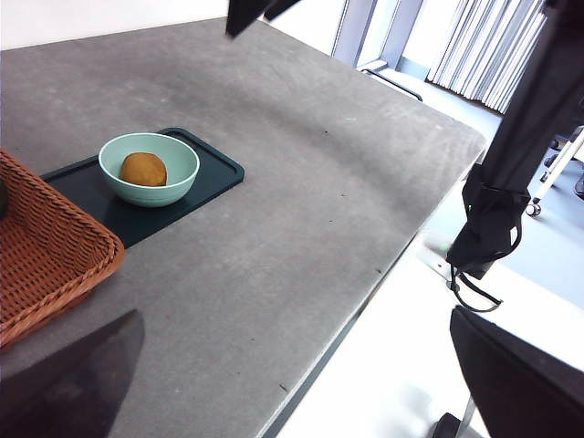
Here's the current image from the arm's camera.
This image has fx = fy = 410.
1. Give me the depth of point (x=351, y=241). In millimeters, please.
Point (x=351, y=241) sits 599 millimeters from the camera.
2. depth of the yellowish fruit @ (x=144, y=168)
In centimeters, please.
The range from the camera to the yellowish fruit @ (x=144, y=168) is 52.9 centimeters.
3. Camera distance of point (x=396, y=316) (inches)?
From where the picture was taken, point (x=396, y=316) is about 20.1 inches away.
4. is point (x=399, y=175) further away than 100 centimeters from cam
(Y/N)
N
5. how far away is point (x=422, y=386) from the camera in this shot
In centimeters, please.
The range from the camera to point (x=422, y=386) is 44.6 centimeters.
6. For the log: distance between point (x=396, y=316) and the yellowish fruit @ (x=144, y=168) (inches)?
Taking depth into account, point (x=396, y=316) and the yellowish fruit @ (x=144, y=168) are 14.4 inches apart.
